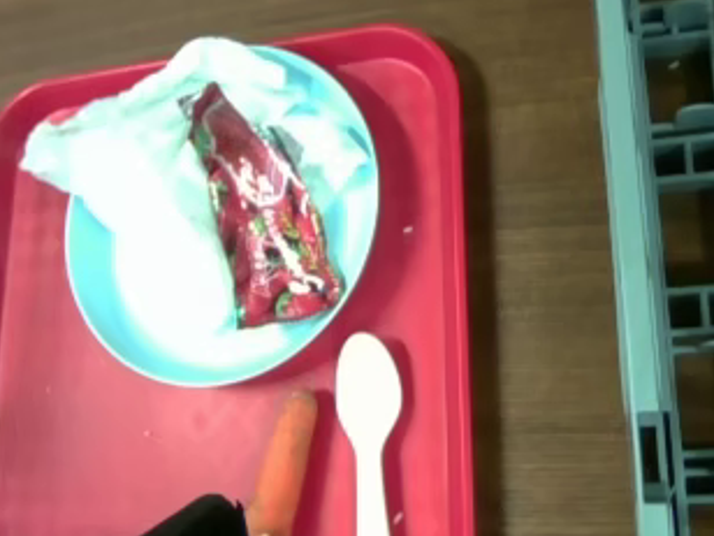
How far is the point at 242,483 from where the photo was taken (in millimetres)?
398

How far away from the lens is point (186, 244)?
0.40 m

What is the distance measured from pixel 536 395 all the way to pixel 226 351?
6.47 inches

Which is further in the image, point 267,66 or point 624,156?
point 267,66

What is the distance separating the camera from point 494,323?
0.36 meters

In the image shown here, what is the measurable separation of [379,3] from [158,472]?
11.08 inches

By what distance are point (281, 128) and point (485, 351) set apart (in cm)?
15.6

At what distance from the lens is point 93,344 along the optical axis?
1.481 feet

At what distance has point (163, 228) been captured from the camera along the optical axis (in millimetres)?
406

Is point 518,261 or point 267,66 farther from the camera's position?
point 267,66

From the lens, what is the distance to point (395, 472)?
366 millimetres

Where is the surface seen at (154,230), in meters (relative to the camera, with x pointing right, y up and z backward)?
(-0.101, 0.019, -0.408)

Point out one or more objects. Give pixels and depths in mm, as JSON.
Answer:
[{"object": "red wrapper", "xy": [260, 200], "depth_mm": 402}]

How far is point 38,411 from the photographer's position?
18.00 inches

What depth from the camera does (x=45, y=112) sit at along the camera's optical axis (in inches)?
19.51

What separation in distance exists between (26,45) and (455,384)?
364 millimetres

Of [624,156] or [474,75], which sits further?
[474,75]

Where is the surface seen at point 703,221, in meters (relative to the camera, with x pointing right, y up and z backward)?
(0.161, 0.022, -0.329)
